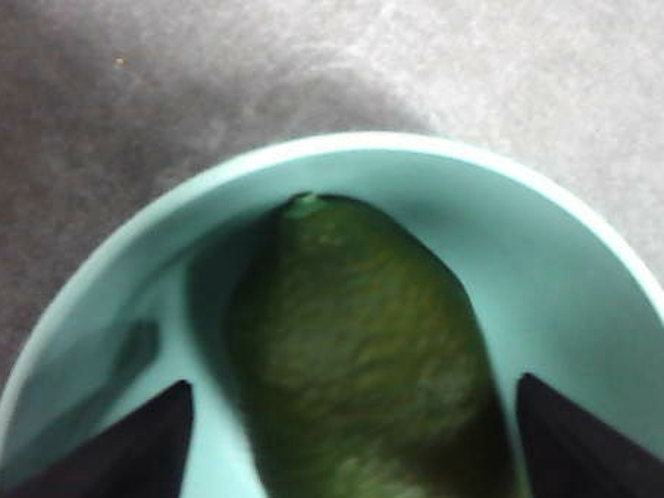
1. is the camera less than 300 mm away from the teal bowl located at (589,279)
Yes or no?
yes
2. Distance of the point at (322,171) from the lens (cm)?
11.5 cm
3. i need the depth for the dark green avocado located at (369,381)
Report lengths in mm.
110 mm
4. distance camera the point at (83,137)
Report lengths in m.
0.156 m
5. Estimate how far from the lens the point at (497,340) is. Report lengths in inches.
6.2 in
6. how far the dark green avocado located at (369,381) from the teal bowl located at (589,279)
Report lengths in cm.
4.8 cm
